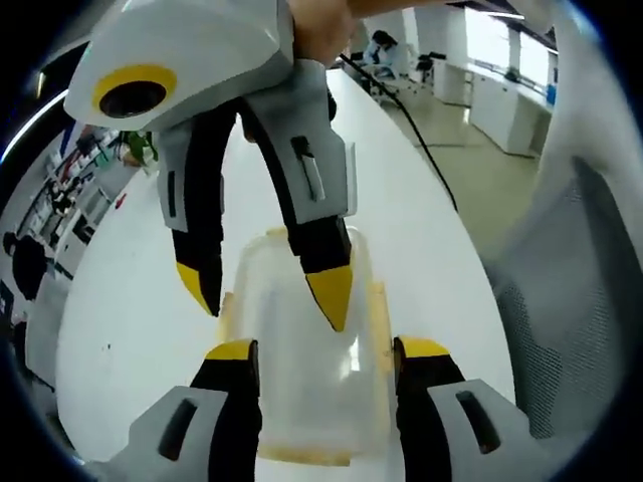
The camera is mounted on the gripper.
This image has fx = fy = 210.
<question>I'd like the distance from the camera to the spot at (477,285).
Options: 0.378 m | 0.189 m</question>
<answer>0.189 m</answer>
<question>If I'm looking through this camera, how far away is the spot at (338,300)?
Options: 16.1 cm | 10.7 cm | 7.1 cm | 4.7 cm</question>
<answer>10.7 cm</answer>
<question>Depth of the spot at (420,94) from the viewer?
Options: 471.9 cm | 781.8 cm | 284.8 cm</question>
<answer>284.8 cm</answer>
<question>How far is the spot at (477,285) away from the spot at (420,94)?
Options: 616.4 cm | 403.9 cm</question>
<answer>403.9 cm</answer>
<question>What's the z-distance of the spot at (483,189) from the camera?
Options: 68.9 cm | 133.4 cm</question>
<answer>133.4 cm</answer>
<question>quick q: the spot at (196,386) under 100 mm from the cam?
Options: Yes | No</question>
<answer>Yes</answer>
